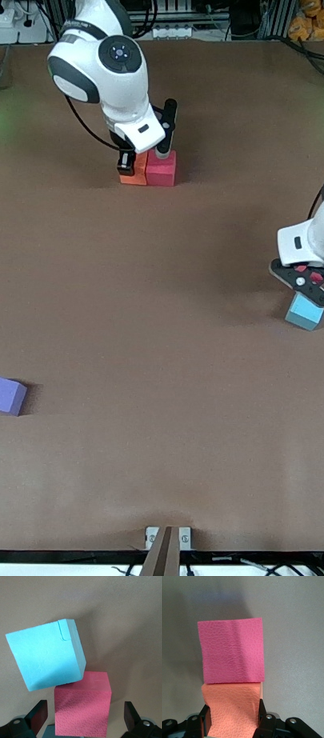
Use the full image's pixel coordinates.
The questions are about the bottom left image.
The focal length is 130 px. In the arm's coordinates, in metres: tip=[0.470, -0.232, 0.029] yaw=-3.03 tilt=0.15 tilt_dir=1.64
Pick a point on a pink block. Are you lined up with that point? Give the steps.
Pink block: at (82, 704)
Where the gripper would land: (86, 708)
Error right in the image ≈ -0.002 m
Error up in the image ≈ 0.018 m
Image right, in the arm's axes = (cos(yaw), sin(yaw)) = (cos(-3.03), sin(-3.03)) = (-0.994, -0.111)
Image up, in the arm's axes = (-sin(yaw), cos(yaw)) = (0.111, -0.994)
Move = error right · image right + error up · image up = -0.002 · (-0.994, -0.111) + 0.018 · (0.111, -0.994) = (0.004, -0.018) m
New position = tip + move = (0.470, -0.232) + (0.004, -0.018) = (0.474, -0.250) m
Distance to move = √(0.004² + (-0.018)²) = 0.018 m
Lined up (within 0.02 m)? 0.018 < 0.02, so yes
